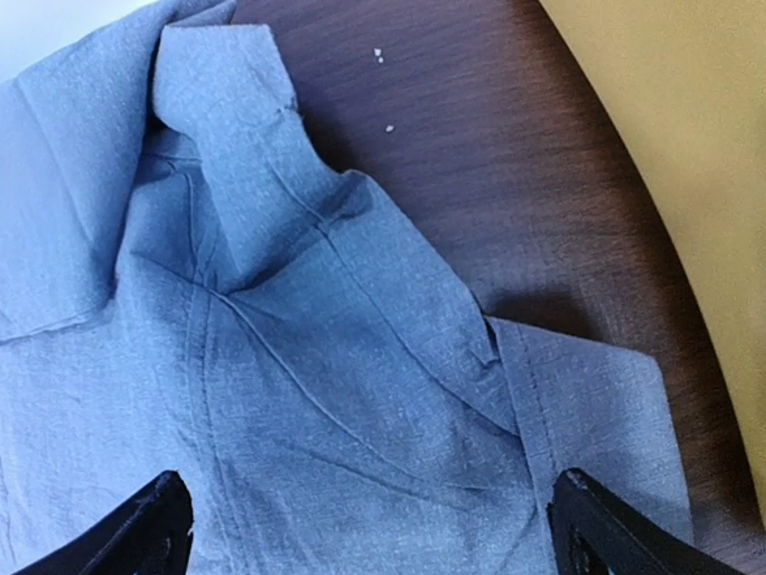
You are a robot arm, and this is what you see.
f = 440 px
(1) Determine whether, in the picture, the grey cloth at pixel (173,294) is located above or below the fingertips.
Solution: above
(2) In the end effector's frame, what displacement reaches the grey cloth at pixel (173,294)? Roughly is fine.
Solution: left 7 cm / up 2 cm / forward 7 cm
